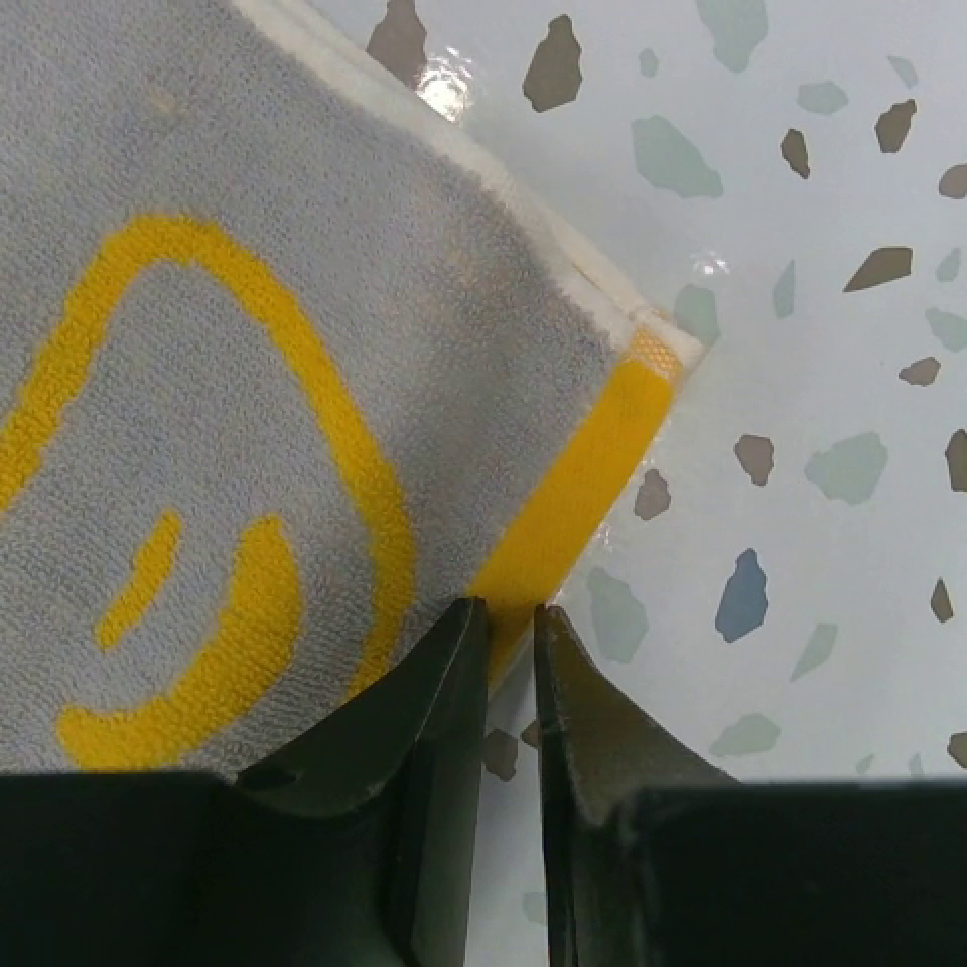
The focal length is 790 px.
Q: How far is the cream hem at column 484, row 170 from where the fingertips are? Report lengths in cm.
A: Right now, the cream hem at column 484, row 170 is 8.5 centimetres from the gripper tips.
